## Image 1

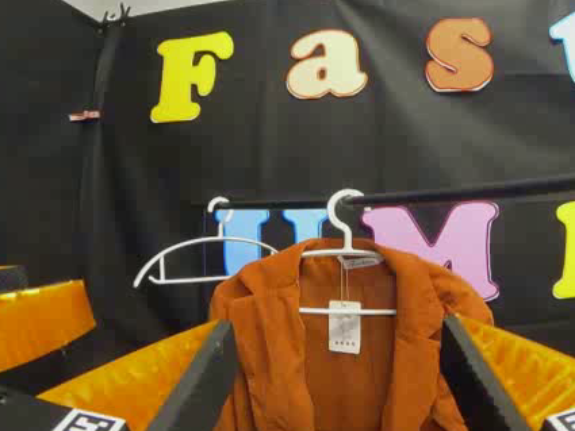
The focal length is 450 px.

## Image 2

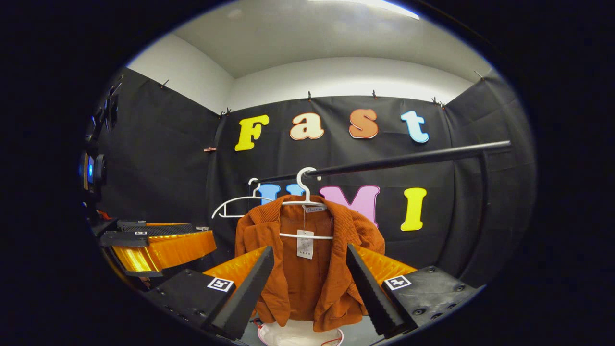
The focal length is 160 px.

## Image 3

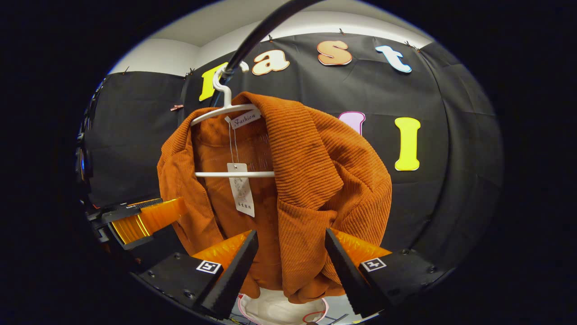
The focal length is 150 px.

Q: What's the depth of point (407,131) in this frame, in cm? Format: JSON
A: {"value_cm": 48.5}
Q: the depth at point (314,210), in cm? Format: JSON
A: {"value_cm": 13.8}
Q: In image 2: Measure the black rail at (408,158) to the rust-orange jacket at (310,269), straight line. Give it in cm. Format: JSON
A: {"value_cm": 37.6}
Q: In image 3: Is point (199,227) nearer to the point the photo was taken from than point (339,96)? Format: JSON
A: {"value": true}
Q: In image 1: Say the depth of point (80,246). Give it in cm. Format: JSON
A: {"value_cm": 125.4}
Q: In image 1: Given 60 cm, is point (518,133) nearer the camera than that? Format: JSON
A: {"value": false}
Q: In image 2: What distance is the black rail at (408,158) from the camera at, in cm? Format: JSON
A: {"value_cm": 18.8}
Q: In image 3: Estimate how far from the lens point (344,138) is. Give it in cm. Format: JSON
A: {"value_cm": 14.7}
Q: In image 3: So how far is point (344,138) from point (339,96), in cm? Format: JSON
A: {"value_cm": 57.7}
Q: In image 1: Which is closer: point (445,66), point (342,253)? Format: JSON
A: {"value": "point (342,253)"}
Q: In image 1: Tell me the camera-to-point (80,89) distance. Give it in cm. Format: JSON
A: {"value_cm": 123.1}
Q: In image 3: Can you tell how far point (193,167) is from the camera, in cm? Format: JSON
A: {"value_cm": 17.9}
